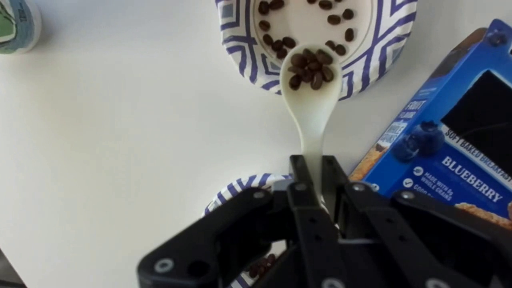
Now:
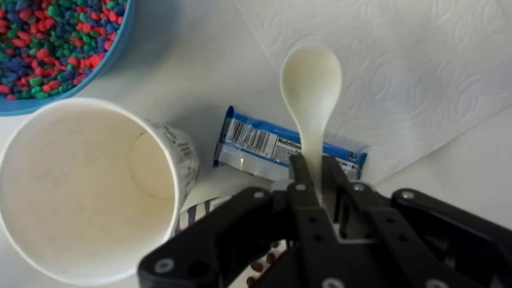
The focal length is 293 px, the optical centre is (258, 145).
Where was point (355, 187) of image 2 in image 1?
on the gripper
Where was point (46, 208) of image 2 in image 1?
out of view
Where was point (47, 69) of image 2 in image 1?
out of view
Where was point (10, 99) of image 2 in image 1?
out of view
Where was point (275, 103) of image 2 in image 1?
out of view
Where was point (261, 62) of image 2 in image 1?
out of view
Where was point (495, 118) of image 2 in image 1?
out of view
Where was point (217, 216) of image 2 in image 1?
on the gripper
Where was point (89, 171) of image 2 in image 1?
out of view
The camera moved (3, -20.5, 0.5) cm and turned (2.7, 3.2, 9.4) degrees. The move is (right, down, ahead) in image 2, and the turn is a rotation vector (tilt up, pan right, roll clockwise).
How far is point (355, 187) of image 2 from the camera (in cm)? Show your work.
In image 1: it moves with the camera, so can't triangulate
Estimated depth ≈ 12.8 cm
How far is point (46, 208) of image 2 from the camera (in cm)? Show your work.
In image 1: out of view, so can't triangulate
Estimated depth ≈ 15.9 cm
